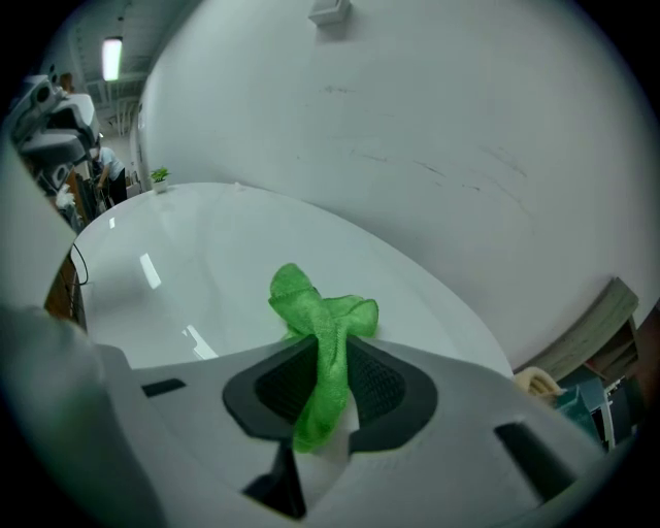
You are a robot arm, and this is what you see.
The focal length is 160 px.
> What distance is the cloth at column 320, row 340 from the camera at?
10.6 centimetres
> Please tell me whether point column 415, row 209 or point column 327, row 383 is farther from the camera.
point column 415, row 209
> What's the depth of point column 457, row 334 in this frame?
17.8 centimetres
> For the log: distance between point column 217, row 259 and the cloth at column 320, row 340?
20.2 centimetres
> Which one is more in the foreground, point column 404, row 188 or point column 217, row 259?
point column 217, row 259
